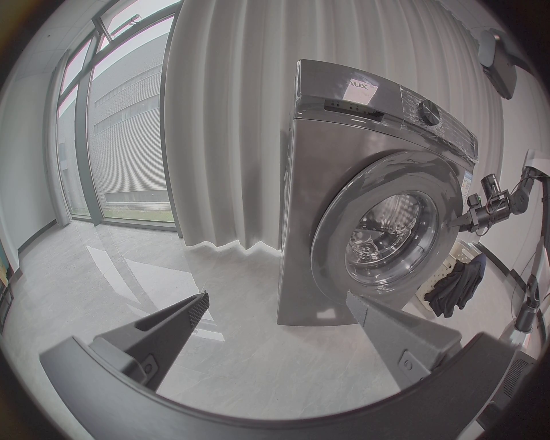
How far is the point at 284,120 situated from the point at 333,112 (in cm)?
49.9

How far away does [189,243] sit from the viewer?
0.97m

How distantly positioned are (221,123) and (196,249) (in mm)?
838

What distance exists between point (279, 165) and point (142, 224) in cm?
142.1

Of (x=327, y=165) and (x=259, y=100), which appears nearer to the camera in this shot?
(x=327, y=165)

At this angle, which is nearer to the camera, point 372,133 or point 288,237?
point 372,133

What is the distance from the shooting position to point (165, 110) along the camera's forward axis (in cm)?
58.3

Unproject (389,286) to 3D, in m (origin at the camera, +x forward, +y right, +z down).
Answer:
(0.388, 0.374, 0.216)

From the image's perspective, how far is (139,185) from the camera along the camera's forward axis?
1014 mm

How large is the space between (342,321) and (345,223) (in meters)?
0.49

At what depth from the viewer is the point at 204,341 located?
1.510ft

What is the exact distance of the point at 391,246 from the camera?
441 mm

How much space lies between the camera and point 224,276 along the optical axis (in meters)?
0.79

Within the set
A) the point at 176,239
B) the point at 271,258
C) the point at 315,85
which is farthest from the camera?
the point at 176,239

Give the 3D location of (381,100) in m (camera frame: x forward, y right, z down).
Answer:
(0.191, 0.198, -0.223)

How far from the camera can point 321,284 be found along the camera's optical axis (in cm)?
36.7

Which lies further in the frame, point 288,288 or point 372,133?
point 288,288

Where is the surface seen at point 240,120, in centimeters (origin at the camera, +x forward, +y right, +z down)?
(63.9, -16.9, -49.0)

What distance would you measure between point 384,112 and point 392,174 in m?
0.12

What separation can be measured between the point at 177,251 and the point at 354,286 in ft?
3.59

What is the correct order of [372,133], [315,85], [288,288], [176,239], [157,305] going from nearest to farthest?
[315,85], [372,133], [288,288], [157,305], [176,239]

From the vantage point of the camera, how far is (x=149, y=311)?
0.52 metres

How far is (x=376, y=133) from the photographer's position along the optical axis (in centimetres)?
22.5
